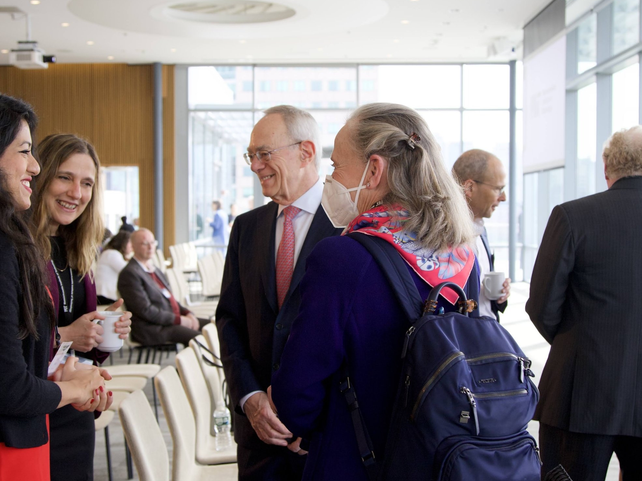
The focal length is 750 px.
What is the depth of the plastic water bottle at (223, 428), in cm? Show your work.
Opposite edges: (220, 405), (224, 450)
Actual size: about 22.4 cm
Size in the image = sqrt((224 - 220)^2 + (450 - 405)^2) = 45 px
Distance = focal length * actual size / size in the image = 750 * 22.4 / 45 = 373.3 cm
